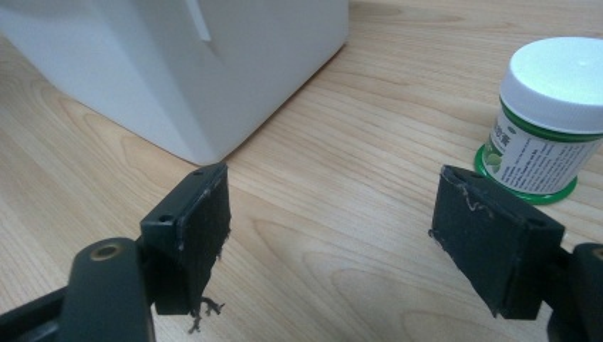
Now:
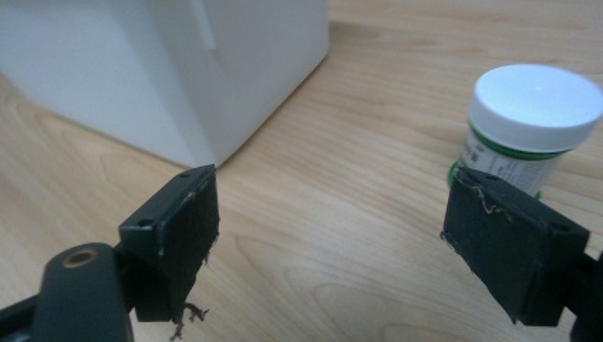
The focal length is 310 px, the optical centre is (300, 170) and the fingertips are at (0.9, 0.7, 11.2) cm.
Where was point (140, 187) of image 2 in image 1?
[159, 169]
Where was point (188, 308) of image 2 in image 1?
[205, 302]
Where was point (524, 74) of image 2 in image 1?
[566, 48]
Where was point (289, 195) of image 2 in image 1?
[307, 179]
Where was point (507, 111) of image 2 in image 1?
[545, 89]
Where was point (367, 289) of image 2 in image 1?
[387, 275]
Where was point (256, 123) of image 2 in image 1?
[273, 105]
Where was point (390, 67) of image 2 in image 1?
[413, 46]
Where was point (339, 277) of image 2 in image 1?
[358, 262]
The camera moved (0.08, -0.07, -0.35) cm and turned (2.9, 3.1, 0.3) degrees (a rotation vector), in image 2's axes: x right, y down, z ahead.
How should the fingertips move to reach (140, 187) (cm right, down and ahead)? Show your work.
In image 1: (159, 169)
Lens distortion: small
Without the rotation = (159, 169) rotated by (-2.9, -3.1, -0.3) degrees = (138, 186)
Parallax in x = 138 - 140 = -2 px, too small to triangulate
Estimated depth ≈ 18.6 cm
Right of the camera = (x - centre x) × depth / focal length = (140 - 300) × 18.6 / 310 = -9.6 cm
Down from the camera = (y - centre y) × depth / focal length = (187 - 170) × 18.6 / 310 = 1.0 cm
From the fingertips = (right, down, depth) - fingertips = (-9.6, 1.0, 18.6) - (0.9, 0.7, 11.2) = (-10.5, 0.3, 7.4) cm
Would closing now pinch that exact spot? no
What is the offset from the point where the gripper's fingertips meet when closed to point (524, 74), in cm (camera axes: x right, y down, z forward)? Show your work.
In image 1: (566, 48)
Lens distortion: small
Without the rotation = (566, 48) rotated by (-2.9, -3.1, -0.3) degrees = (533, 69)
Parallax in x = 533 - 524 = 9 px, too small to triangulate
Estimated depth ≈ 12.1 cm
Right of the camera = (x - centre x) × depth / focal length = (524 - 300) × 12.1 / 310 = 8.7 cm
Down from the camera = (y - centre y) × depth / focal length = (74 - 170) × 12.1 / 310 = -3.7 cm
From the fingertips = (right, down, depth) - fingertips = (8.7, -3.7, 12.1) - (0.9, 0.7, 11.2) = (7.8, -4.4, 0.9) cm
Would closing now pinch that exact spot? no
